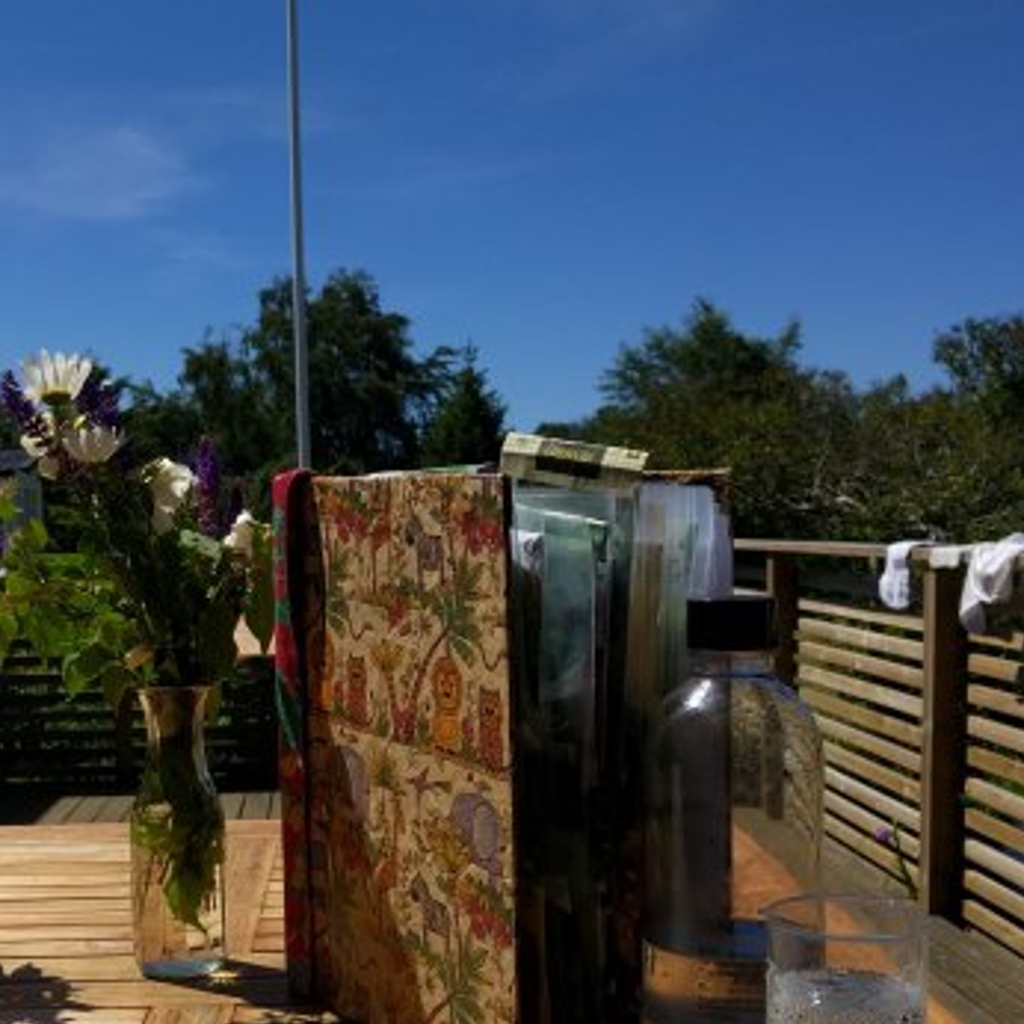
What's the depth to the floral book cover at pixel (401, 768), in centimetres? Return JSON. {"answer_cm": 82}
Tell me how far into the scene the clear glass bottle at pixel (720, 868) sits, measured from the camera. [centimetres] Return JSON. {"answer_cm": 72}
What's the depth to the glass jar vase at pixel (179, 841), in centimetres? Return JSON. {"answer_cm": 98}
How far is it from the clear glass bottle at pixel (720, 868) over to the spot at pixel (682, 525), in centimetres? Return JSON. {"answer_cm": 17}
